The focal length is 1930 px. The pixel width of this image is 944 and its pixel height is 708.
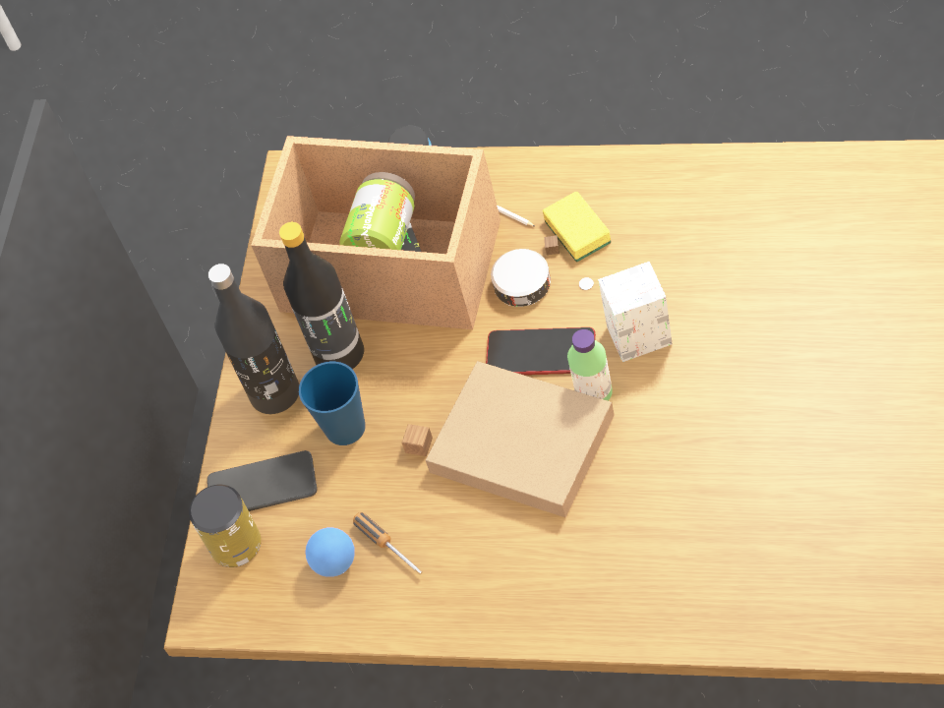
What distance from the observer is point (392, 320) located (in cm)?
284.6

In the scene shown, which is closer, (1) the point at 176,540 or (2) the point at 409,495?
(2) the point at 409,495

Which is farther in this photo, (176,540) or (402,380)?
(176,540)

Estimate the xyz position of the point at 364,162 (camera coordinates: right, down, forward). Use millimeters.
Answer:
(-159, -282, 2851)

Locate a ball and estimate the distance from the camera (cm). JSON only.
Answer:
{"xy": [329, 552], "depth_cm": 258.6}

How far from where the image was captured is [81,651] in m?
3.19

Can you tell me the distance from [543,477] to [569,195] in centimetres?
48.6

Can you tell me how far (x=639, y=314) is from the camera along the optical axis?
8.749 feet

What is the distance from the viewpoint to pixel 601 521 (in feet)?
8.58

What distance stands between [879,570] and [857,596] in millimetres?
46

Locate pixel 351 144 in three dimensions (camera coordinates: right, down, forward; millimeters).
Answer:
(-176, -307, 2828)

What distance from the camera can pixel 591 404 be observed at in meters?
2.68

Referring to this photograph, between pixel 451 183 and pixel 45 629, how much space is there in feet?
3.16

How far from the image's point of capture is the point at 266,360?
2692mm

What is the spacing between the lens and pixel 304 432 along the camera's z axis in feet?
9.09

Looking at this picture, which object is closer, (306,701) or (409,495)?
(409,495)

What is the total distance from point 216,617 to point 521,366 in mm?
555

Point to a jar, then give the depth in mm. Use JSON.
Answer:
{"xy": [380, 212], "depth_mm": 2755}

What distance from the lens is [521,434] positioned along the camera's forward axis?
2.67 metres
